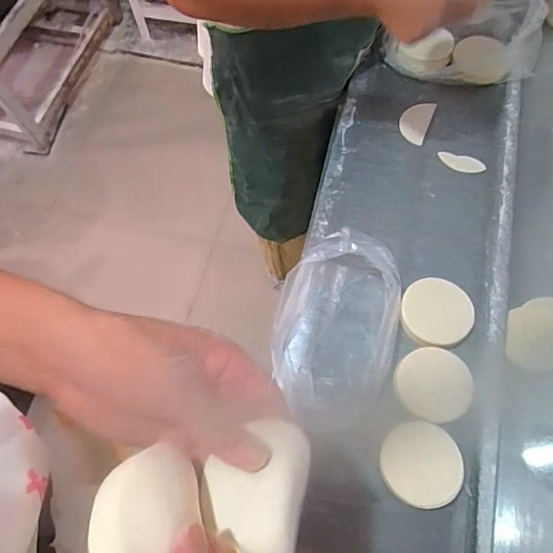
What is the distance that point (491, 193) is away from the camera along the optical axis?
2.262 feet

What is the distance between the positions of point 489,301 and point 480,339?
56 millimetres

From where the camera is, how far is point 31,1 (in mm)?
1740

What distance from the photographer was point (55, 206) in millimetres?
1768

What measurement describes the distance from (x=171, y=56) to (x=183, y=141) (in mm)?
478

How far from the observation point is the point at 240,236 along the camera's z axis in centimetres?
161.6

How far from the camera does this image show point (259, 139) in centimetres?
86.6

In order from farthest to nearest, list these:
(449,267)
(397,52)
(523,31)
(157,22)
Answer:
1. (157,22)
2. (397,52)
3. (523,31)
4. (449,267)

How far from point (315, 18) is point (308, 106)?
245 mm

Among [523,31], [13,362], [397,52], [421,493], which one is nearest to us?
[13,362]

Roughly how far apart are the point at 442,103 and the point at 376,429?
0.519m

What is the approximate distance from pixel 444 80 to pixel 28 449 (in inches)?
30.54

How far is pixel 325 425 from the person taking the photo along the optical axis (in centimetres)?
57.0

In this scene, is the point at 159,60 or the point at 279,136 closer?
the point at 279,136

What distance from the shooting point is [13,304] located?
0.295 meters

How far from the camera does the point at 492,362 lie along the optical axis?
59.9 cm

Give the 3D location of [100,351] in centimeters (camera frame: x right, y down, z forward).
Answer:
(-9.8, 4.2, 26.9)

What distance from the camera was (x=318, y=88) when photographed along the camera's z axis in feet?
2.532

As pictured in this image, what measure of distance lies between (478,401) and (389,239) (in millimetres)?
237

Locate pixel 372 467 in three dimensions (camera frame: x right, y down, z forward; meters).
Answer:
(0.109, 0.216, 0.543)

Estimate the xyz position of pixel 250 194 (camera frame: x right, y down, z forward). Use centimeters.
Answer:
(-5.7, -17.6, 104.2)

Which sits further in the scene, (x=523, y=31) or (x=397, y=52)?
(x=397, y=52)

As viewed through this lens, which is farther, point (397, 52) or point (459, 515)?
point (397, 52)
